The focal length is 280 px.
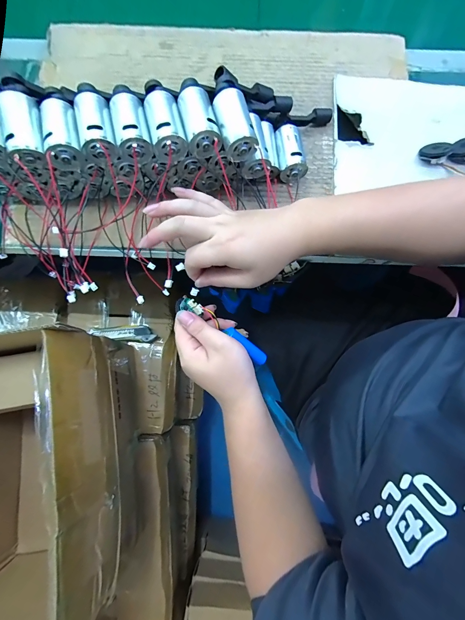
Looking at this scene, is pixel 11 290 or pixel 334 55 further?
pixel 11 290

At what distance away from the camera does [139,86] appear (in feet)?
1.336

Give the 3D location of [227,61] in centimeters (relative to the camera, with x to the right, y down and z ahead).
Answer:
(-0.7, -37.0, 41.4)

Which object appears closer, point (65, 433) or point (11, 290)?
point (65, 433)

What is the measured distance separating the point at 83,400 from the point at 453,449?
38.8cm

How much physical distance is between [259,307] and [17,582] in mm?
563

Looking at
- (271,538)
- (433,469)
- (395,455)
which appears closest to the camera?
(433,469)

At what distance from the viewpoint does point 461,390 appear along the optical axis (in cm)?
24.6

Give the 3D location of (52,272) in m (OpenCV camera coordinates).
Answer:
(-0.235, -0.049, 0.364)

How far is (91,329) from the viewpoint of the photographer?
1.900ft

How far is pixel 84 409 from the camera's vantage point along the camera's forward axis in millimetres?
360

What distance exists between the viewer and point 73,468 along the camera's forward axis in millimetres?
321

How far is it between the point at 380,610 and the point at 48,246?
45.0 cm

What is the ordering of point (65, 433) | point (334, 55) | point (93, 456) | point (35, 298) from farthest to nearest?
point (35, 298)
point (334, 55)
point (93, 456)
point (65, 433)

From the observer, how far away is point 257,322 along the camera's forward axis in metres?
0.490

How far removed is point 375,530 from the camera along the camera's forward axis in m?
0.197

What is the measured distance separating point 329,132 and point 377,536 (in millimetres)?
452

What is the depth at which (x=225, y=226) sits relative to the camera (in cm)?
27.7

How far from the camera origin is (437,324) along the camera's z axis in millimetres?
341

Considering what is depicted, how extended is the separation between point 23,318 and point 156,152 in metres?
0.499

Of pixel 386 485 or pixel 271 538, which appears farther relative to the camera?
pixel 271 538

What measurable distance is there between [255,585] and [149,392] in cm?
37.3

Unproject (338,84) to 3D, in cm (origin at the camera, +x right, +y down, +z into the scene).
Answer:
(15.5, -33.0, 40.8)
